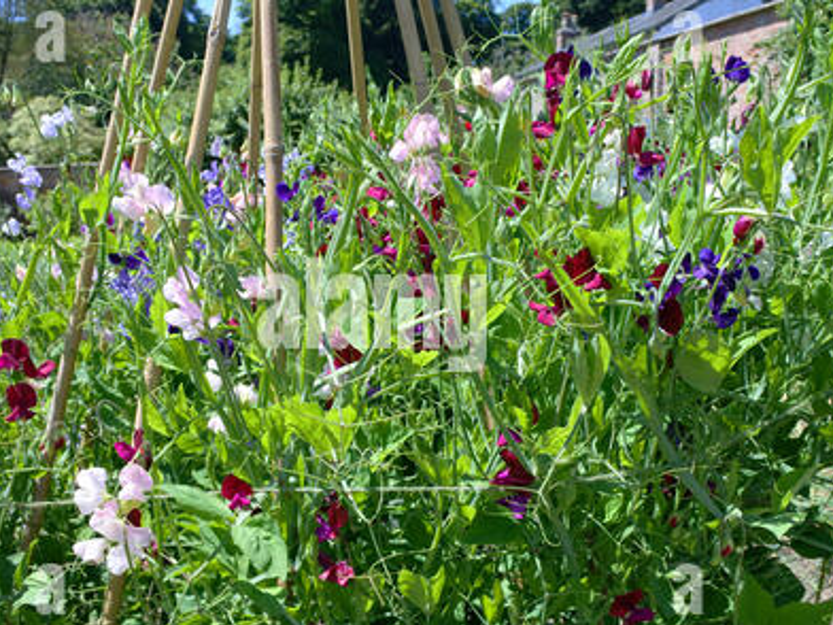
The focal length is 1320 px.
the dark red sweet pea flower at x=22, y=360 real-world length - 0.06 metres.
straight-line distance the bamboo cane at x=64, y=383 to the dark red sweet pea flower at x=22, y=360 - 0.08 metres.
